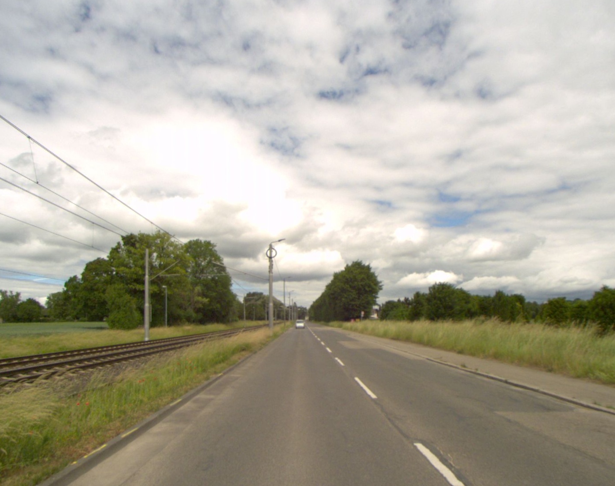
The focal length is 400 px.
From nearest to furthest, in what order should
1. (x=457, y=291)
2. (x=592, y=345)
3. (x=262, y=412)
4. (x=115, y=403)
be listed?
(x=262, y=412) < (x=115, y=403) < (x=592, y=345) < (x=457, y=291)

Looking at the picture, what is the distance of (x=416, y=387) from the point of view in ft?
31.4

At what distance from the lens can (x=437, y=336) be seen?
23371mm

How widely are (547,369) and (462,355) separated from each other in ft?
18.9

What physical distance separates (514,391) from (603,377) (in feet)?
7.15

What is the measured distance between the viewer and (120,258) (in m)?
58.2

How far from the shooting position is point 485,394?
29.1 feet

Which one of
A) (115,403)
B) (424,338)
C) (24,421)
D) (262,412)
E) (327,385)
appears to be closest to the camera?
(24,421)

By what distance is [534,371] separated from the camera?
11.6 metres

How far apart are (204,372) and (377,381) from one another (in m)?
5.06

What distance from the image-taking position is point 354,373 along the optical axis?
12052 millimetres

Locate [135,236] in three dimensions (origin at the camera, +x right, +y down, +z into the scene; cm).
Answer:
(-2677, -90, 6367)

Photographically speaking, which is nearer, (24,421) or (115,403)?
(24,421)

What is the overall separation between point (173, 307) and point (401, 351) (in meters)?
50.7

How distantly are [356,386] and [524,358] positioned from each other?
677cm

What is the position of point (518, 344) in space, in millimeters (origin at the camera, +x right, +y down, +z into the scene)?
(7454, 3589, 14030)

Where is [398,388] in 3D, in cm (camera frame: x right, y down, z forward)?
(225, 357, 955)

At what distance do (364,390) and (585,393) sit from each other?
15.9 feet

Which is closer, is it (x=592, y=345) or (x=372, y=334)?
(x=592, y=345)

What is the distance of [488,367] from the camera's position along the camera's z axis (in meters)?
13.2

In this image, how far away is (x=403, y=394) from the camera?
864 centimetres

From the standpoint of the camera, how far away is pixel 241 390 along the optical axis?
31.7 feet
